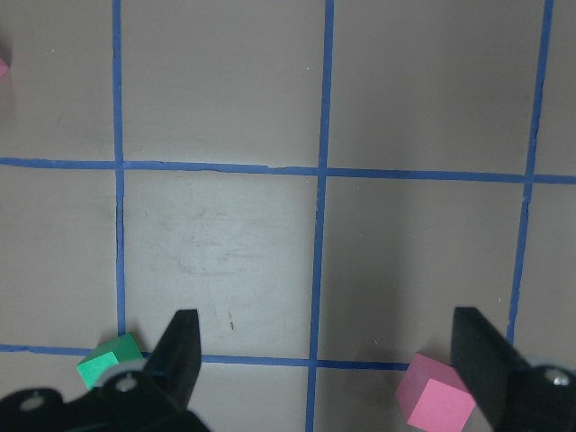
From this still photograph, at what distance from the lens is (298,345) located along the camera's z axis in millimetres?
521

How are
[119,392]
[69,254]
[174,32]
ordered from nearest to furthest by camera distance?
[119,392]
[174,32]
[69,254]

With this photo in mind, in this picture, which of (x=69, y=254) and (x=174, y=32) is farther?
(x=69, y=254)

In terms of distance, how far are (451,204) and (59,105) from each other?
1.540ft

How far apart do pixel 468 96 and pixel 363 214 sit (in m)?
0.18

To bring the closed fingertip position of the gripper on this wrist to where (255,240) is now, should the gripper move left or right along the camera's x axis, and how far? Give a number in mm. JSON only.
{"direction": "left", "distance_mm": 60}

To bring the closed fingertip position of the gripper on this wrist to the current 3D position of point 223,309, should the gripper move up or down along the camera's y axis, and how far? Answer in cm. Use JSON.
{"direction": "down", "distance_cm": 7.8}

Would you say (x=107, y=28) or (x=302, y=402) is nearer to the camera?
(x=107, y=28)

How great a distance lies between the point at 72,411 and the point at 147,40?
462mm

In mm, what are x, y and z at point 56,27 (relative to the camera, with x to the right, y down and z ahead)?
(-270, -212, 473)

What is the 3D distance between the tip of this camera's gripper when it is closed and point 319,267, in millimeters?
349

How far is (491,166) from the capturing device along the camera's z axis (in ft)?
1.59

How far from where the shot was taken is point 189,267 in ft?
1.68

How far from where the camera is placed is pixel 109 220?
504mm

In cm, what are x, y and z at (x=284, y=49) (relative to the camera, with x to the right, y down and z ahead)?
(-1.2, -18.6, 47.2)

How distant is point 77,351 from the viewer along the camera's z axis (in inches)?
20.81

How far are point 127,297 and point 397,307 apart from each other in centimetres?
33.1

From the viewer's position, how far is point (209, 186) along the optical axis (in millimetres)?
496

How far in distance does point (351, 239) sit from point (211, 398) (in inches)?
10.57

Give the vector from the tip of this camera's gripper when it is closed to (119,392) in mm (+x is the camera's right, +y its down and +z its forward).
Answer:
(-51, 2, -65)

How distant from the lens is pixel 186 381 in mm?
128

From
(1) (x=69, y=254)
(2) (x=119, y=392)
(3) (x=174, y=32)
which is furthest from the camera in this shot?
(1) (x=69, y=254)

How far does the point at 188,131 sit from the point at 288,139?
116 mm

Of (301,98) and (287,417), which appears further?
(287,417)

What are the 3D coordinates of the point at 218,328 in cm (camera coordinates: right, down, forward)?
(-9.5, 14.2, 52.1)

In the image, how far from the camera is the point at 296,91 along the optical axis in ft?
1.57

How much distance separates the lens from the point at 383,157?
1.596 feet
